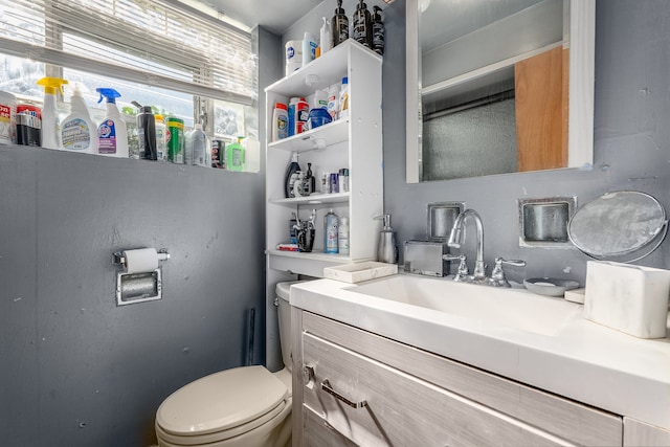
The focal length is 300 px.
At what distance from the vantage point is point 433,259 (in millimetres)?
1034

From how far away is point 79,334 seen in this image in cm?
114

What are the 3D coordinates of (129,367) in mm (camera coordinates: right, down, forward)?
(-852, 598, 1248)

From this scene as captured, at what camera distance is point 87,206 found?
45.8 inches

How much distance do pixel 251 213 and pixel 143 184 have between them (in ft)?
1.64

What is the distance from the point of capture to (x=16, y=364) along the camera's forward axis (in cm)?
104

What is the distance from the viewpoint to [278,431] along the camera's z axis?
1.05 metres

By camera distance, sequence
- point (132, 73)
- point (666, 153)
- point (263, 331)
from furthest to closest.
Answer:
point (263, 331), point (132, 73), point (666, 153)

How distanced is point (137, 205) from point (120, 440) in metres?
0.96

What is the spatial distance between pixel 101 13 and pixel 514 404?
194 cm

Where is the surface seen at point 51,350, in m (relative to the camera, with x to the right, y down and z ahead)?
(-1.03, 0.46, 1.09)

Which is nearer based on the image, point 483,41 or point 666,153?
point 666,153

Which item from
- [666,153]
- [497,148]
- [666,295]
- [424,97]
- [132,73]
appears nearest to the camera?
[666,295]

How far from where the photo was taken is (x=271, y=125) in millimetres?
1530

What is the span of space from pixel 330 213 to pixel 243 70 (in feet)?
3.22

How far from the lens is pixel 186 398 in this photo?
3.39 feet

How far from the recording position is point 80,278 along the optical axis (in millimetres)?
1144

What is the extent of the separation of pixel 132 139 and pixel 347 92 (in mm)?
962

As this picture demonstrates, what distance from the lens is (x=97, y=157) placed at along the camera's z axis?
1.18 meters

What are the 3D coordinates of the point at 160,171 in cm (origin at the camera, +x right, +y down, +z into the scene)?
(-76, -23, 132)

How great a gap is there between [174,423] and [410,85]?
1.39 meters

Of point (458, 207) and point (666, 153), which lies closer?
point (666, 153)

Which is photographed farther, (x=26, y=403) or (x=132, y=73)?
(x=132, y=73)
